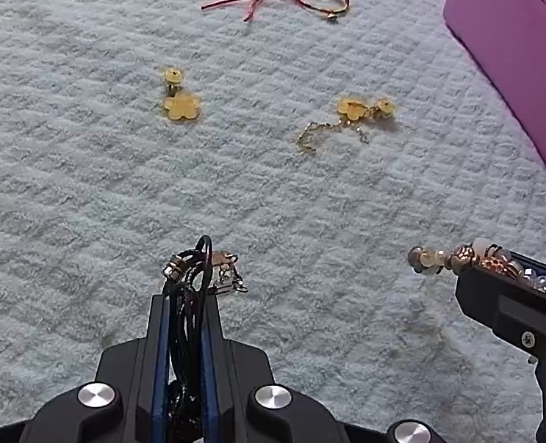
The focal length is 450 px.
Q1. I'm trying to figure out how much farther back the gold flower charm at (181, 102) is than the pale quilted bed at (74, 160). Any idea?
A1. Approximately 0.037 metres.

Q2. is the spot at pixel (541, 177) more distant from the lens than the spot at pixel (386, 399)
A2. Yes.

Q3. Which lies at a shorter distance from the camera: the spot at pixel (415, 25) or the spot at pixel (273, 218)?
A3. The spot at pixel (273, 218).

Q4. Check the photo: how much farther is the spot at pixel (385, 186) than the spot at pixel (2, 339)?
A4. Approximately 0.094 metres.

